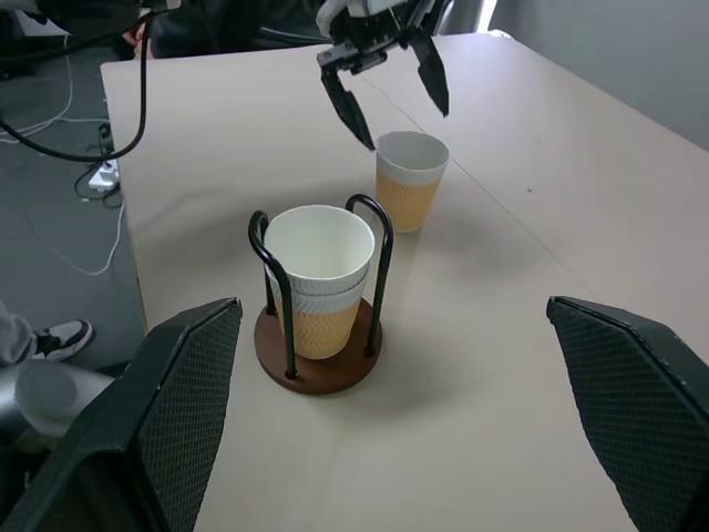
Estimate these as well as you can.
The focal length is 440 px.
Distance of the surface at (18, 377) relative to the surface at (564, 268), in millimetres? Close to 533mm.
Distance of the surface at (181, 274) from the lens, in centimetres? It's roughly 38.7cm from the lens.
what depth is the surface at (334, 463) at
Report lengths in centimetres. About 28.8cm.
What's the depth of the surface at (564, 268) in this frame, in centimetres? The camera is 43.7cm from the surface at (564, 268).
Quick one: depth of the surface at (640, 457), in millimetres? Its depth is about 71mm.
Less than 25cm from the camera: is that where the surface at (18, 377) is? No.
